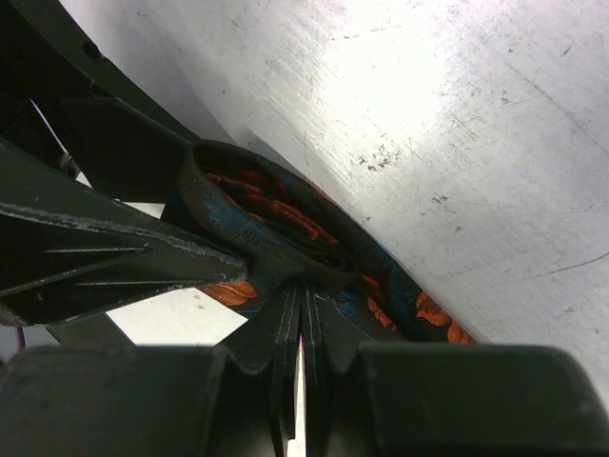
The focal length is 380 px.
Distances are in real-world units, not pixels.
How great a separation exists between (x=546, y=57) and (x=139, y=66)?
16.1 centimetres

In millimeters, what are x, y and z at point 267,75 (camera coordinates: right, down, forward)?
(-13, -57, 141)

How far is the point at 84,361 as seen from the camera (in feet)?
0.10

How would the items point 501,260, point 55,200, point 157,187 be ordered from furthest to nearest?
point 157,187
point 501,260
point 55,200

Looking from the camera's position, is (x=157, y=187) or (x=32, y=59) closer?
(x=32, y=59)

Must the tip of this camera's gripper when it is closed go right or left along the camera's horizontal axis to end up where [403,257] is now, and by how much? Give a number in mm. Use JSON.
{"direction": "right", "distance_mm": 42}

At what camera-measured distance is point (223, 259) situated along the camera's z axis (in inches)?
5.17

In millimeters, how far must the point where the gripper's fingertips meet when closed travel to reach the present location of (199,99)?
86

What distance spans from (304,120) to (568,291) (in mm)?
107

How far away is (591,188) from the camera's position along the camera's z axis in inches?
4.14

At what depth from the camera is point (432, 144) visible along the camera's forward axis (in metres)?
0.12

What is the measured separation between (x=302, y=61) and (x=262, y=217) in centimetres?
5.8

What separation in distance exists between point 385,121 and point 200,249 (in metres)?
0.08

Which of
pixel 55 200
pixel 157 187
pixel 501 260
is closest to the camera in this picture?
pixel 55 200

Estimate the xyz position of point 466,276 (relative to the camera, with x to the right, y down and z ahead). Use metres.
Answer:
(0.060, 0.018, 0.136)

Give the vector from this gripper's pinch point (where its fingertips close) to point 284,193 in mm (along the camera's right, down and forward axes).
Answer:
(-5, -32, 3)

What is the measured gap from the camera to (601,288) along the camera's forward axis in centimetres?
11.5

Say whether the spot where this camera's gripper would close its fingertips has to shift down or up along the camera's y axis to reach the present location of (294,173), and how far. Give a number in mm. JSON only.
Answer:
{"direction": "up", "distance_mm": 41}

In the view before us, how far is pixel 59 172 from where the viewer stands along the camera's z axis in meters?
0.10

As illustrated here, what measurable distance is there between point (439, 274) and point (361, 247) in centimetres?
3.1

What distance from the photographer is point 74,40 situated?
0.12 meters

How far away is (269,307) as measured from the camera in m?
0.11

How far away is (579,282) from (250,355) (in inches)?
4.24

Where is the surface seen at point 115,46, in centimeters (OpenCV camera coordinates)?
(-8.7, -8.5, 17.3)

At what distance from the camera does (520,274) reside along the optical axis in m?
0.13

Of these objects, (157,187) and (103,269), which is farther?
(157,187)
